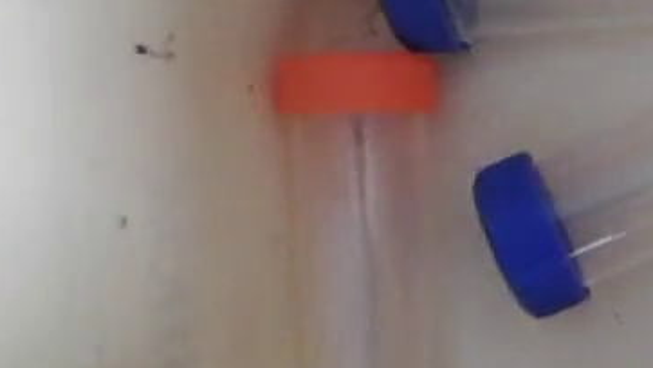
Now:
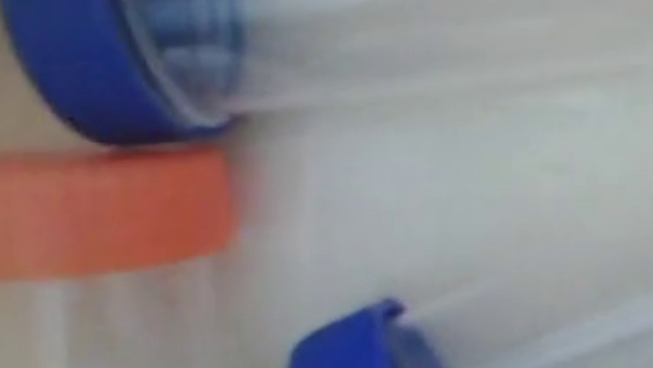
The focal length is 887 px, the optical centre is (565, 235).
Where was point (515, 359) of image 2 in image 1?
[599, 212]
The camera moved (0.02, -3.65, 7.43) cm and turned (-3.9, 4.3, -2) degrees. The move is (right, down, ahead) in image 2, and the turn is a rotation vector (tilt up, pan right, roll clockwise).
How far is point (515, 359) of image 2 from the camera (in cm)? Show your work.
In image 1: (599, 212)
Lens distortion: small
Without the rotation = (599, 212) rotated by (3.9, -4.3, 2) degrees = (534, 151)
Parallax in y = 151 − 359 = -208 px
Pixels from centre = 151 − 235 = -84 px
Depth = (focal length × move down − pixels from centre × move ahead) ÷ parallax = (887 × (-3.65) − (-84) × 7.43) ÷ (-208) = (-3237.55 − (-624.12)) ÷ (-208) = -2613.43 ÷ (-208) = 12.6 cm
